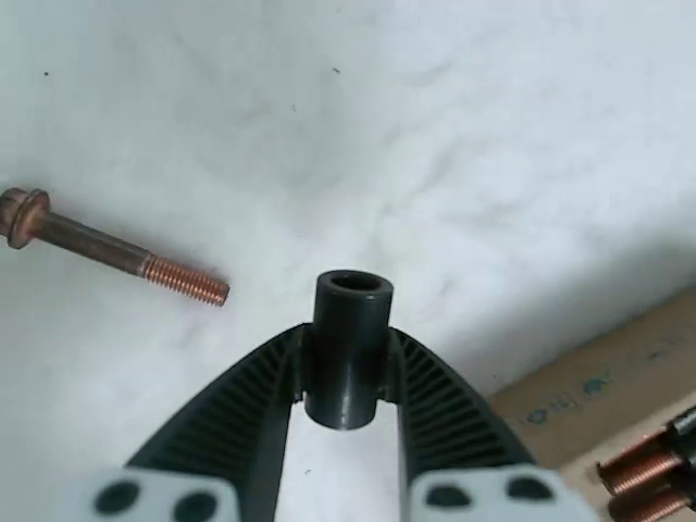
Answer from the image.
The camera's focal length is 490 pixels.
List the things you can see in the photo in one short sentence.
There is a copper-coloured bolt, a dark hollow cylinder held between two black gripper fingers, and a cardboard box with threaded parts in it.
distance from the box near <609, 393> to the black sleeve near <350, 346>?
Close to 103mm.
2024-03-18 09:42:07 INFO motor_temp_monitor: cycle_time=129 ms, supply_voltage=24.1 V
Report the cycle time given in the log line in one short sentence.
The cycle time in the log line is 129 ms.
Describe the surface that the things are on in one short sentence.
They are on a pale, whitish surface with a few small dark specks.
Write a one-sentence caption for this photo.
A gripper holds a black sleeve above a white surface, with a bolt and a cardboard box nearby.
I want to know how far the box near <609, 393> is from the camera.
Roughly 168mm.
